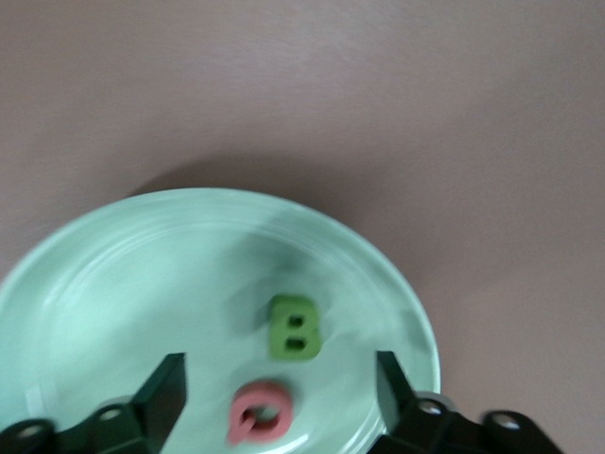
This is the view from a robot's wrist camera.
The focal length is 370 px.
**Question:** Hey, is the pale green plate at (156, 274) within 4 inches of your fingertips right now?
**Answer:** Yes.

